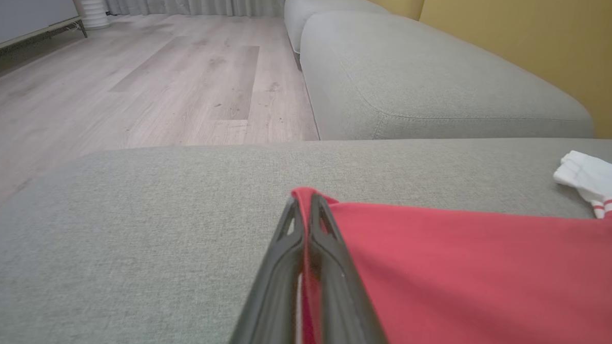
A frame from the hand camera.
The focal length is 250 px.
Looking at this photo, what's the depth of the sofa at pixel (131, 218) in cm? roughly 19.7 cm
Looking at this photo, what's the depth of the spot at pixel (273, 56) in cm? roughly 179.7 cm
Looking at this photo, what's the depth of the spot at pixel (334, 63) in cm? roughly 72.2 cm
Looking at this photo, what's the depth of the spot at pixel (201, 57) in cm? roughly 171.2 cm
Looking at this photo, what's the depth of the spot at pixel (170, 107) in cm? roughly 113.9 cm
